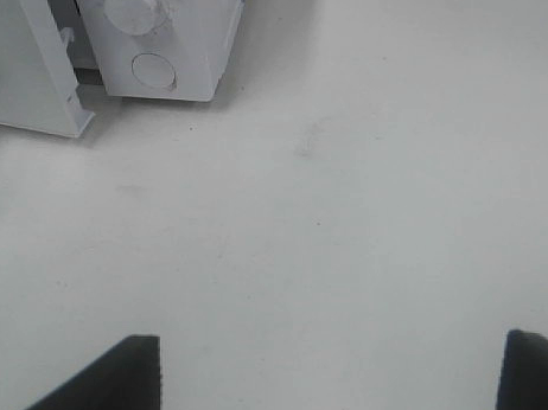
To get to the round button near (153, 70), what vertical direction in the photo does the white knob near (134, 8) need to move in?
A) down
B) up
A) down
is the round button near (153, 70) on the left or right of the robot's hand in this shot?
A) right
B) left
B) left
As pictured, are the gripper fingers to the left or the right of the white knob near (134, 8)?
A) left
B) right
B) right
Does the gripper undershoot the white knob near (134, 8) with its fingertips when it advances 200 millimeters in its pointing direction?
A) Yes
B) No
A) Yes
